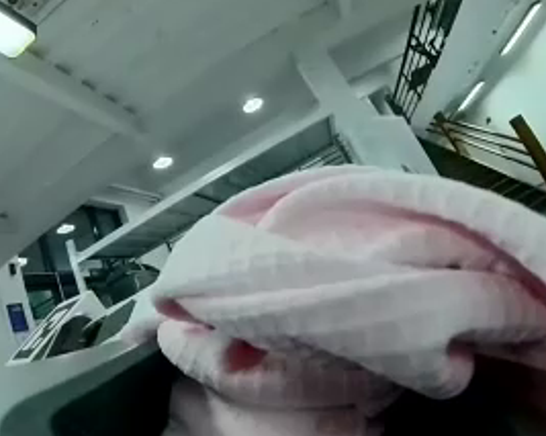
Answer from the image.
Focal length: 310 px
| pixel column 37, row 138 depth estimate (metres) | 2.0 |
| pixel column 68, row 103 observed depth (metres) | 1.7 |
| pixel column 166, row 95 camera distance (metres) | 2.4 |
